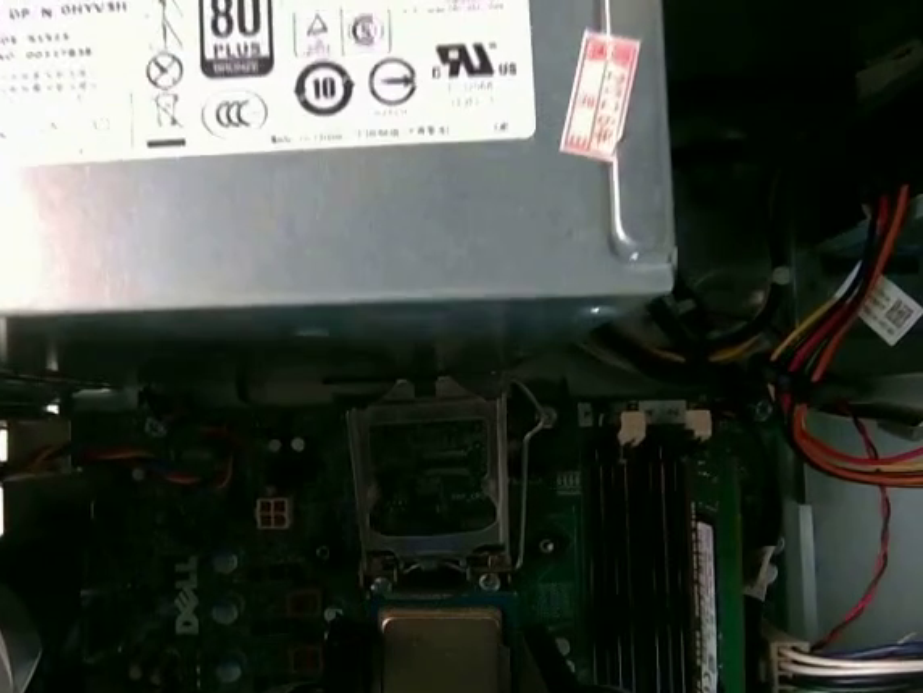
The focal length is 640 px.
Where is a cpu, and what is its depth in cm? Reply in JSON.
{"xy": [439, 669], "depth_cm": 15.0}
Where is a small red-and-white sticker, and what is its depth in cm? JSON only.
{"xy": [604, 97], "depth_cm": 7.5}
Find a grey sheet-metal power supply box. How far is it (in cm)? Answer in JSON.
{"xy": [279, 226], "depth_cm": 7.5}
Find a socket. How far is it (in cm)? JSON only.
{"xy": [426, 487], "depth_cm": 21.5}
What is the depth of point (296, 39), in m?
0.08
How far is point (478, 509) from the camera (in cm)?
21.4
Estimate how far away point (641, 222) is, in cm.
7.5
